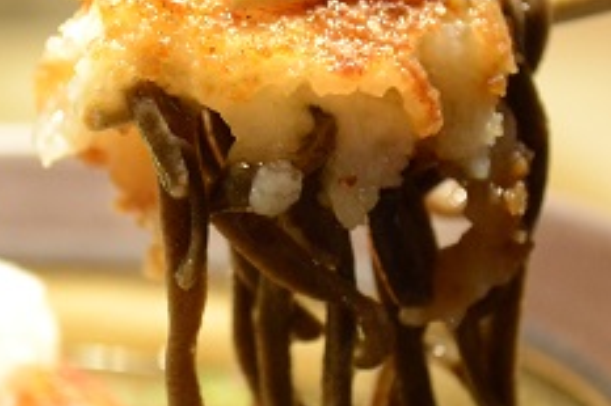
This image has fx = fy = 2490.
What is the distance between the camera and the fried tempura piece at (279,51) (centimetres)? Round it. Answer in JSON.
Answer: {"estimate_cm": 26}
